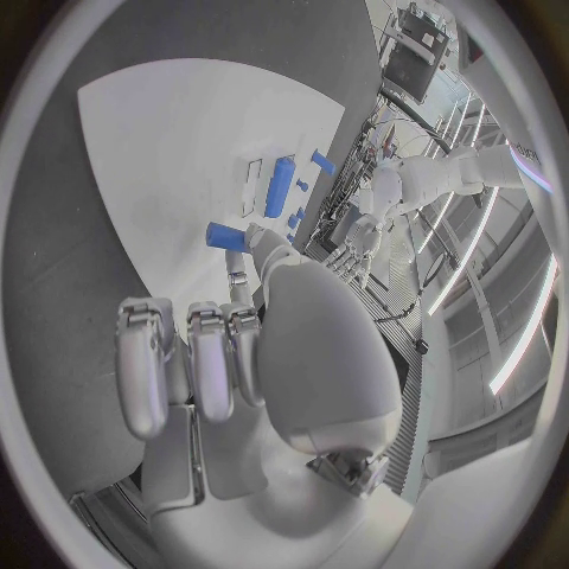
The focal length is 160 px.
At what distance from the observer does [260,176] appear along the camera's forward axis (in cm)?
16.1

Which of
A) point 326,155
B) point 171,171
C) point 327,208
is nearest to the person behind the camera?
point 171,171

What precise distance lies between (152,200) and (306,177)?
0.271 metres

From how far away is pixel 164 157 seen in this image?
7.3 cm

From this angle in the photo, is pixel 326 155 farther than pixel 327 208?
No

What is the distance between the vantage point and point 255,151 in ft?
0.454

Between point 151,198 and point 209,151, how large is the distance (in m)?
0.051

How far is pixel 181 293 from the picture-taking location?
163 mm

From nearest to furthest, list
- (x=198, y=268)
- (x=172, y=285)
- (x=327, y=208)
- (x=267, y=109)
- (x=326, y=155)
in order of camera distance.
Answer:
(x=267, y=109), (x=172, y=285), (x=198, y=268), (x=326, y=155), (x=327, y=208)

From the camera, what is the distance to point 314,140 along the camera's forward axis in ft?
0.727

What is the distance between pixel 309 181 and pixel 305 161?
89mm

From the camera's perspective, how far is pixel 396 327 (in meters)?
1.293

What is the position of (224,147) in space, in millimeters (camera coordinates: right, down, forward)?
(-45, -89, 108)

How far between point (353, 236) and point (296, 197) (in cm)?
15.7

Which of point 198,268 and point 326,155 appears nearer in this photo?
point 198,268

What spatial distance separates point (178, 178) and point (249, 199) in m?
0.087

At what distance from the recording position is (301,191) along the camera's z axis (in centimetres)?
30.9

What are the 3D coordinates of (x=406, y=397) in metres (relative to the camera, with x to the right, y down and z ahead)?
(1.205, 0.868, 1.089)

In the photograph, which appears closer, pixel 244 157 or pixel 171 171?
pixel 171 171

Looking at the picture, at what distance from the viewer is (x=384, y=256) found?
815mm

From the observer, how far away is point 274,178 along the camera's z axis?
0.537 feet

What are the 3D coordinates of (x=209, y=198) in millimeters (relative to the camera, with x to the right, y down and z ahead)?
(-63, -61, 128)

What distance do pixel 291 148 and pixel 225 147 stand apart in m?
0.109
